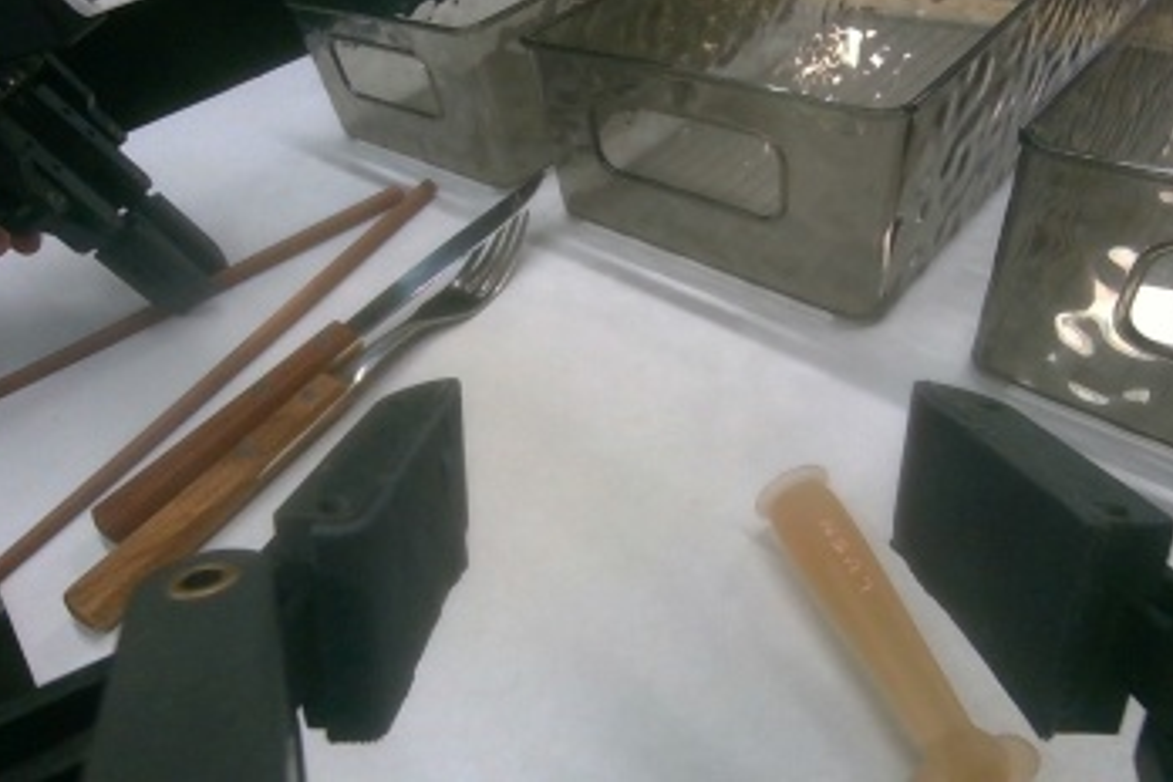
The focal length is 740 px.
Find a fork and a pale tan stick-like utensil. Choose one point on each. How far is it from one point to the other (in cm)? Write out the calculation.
Fork: at (193, 517), depth ≈ 21.7 cm
Pale tan stick-like utensil: at (908, 675), depth ≈ 15.6 cm
Offset across the image ≈ 19.0 cm
Depth offset = 21.7 − 15.6 = 6.1 cm
Straight-line distance = √(offset across the image² + depth offset²) = √(19.0² + 6.1²) = 20.0 cm
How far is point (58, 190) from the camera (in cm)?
26.2
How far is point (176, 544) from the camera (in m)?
0.21
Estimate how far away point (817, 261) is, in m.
0.24
